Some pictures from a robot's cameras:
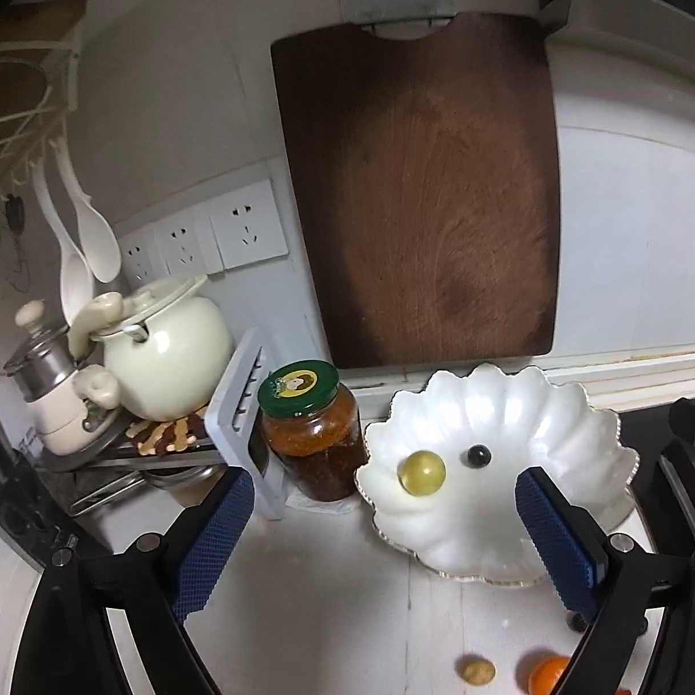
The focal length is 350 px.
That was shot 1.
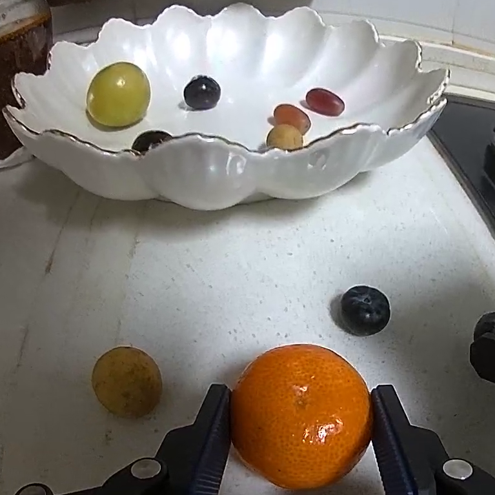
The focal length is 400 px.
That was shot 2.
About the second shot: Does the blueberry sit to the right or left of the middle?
right
